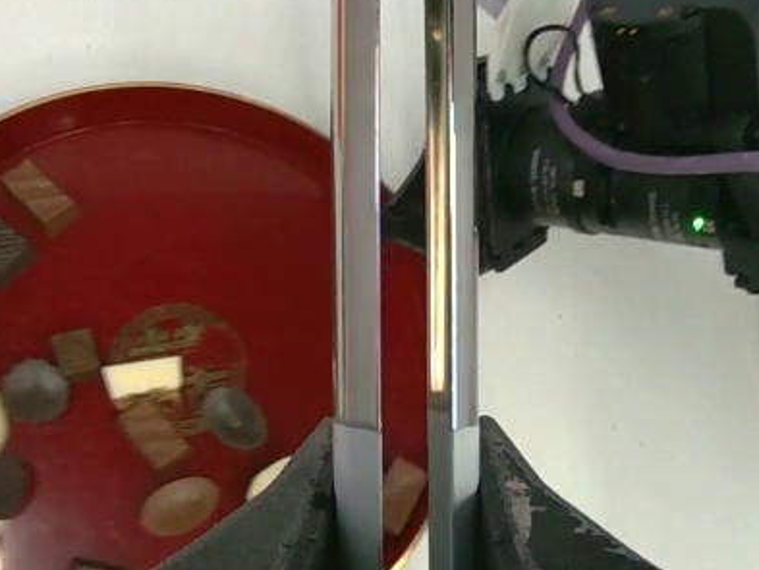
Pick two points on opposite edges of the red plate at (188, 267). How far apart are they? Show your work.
Physical size ≈ 23.7 cm
Opposite edges: (74, 93), (88, 556)
Size in the image = √((88 - 74)² + (556 - 93)²) = 463 px
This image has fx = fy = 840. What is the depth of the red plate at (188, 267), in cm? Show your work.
Distance = focal length · physical size / size in the image = 840 · 23.7 / 463 = 43.0 cm
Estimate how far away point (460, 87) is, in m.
0.104
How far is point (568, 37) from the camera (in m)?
0.380
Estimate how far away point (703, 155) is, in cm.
32.2
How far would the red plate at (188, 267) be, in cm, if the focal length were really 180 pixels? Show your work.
Distance = focal length · physical size / size in the image = 180 · 23.7 / 463 = 9.2 cm
